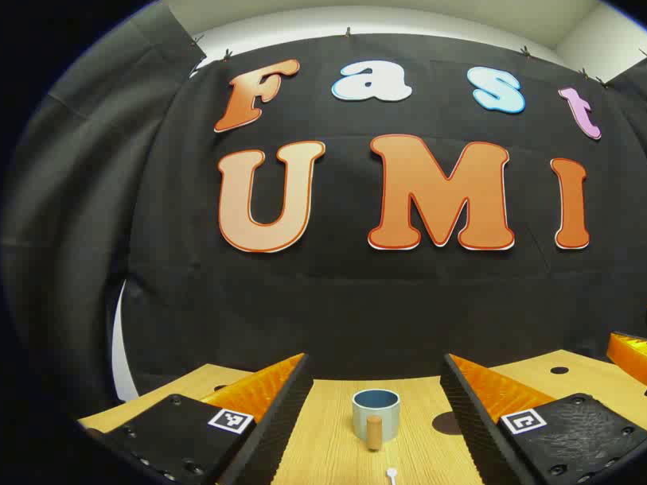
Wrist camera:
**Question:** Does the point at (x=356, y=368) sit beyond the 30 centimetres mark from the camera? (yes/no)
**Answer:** Yes.

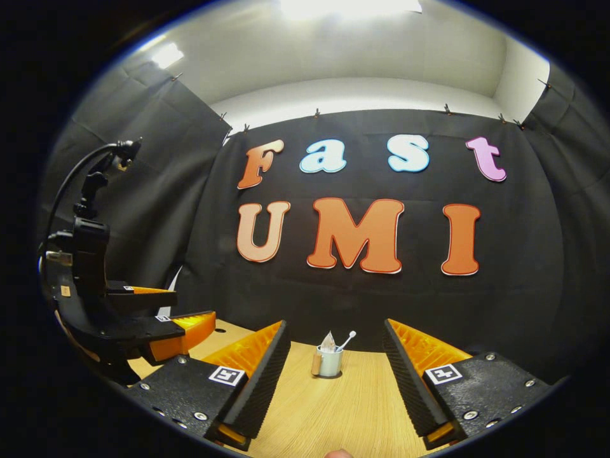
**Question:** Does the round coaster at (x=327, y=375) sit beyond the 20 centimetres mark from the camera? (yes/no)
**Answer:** Yes.

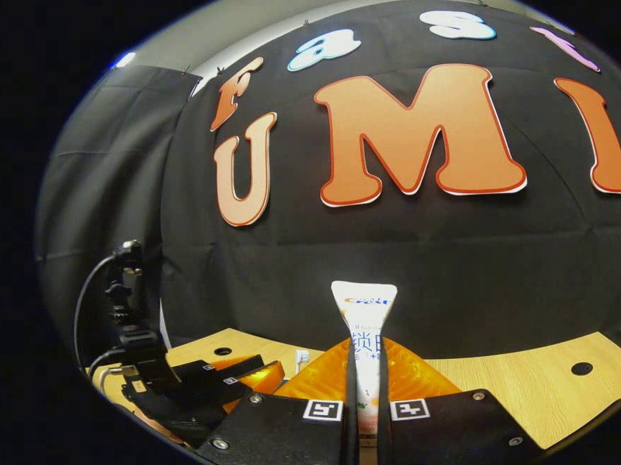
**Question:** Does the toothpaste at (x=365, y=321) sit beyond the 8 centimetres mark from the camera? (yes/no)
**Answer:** Yes.

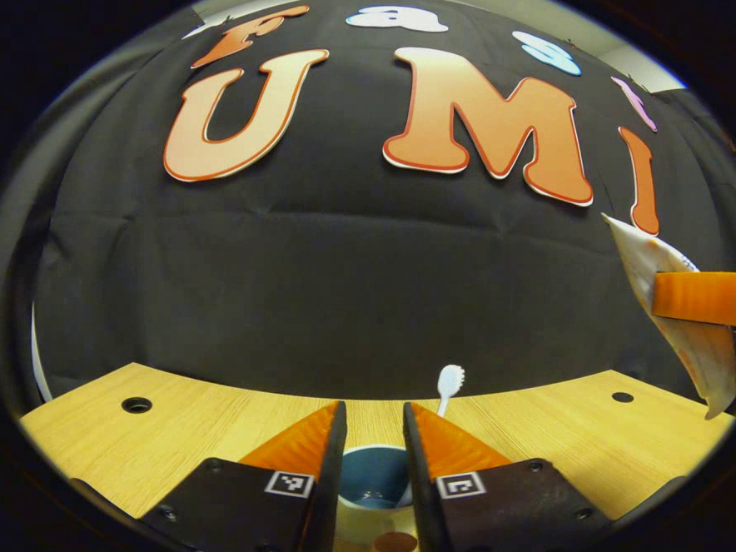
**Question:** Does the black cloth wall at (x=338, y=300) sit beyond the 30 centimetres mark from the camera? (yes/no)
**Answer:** Yes.

